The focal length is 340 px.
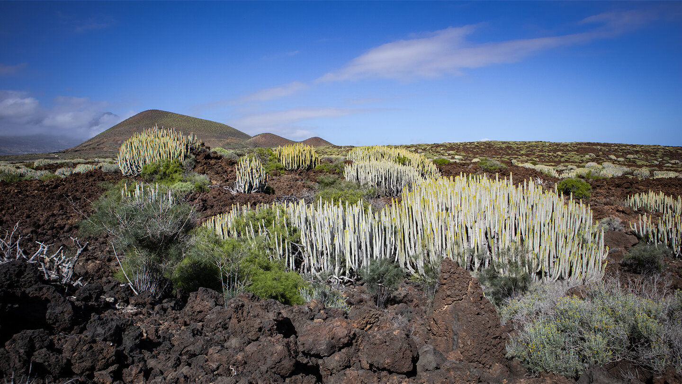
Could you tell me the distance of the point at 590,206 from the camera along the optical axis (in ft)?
33.2

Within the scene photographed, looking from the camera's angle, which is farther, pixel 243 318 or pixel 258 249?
pixel 258 249

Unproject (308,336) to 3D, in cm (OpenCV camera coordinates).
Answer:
(-30, 131, 308)

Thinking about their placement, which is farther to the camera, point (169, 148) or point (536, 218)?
point (169, 148)

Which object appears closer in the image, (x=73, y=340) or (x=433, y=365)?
(x=73, y=340)

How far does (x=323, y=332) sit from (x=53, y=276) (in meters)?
2.76

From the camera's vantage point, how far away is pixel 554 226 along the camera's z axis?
5.54 meters

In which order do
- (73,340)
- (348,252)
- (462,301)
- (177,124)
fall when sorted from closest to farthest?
(73,340) → (462,301) → (348,252) → (177,124)

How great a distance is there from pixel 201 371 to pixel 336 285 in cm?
293

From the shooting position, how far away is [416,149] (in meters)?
39.2

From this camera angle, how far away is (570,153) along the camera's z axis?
123 feet

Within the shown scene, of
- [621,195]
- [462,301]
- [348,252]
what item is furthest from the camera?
[621,195]

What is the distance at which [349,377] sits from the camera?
2.77 metres

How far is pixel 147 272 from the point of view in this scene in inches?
150

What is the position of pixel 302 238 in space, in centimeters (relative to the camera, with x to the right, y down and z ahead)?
(-65, 79, 576)

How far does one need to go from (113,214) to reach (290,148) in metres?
12.0

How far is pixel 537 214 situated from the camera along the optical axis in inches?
224

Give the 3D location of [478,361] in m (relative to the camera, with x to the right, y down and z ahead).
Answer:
(1.25, 1.53, 3.08)

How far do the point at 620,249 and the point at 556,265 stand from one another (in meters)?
2.88

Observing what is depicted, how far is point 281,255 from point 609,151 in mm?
45968

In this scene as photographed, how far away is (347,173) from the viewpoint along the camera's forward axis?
43.4 ft

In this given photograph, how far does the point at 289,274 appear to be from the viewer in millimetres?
4812

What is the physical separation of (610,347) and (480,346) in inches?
40.0
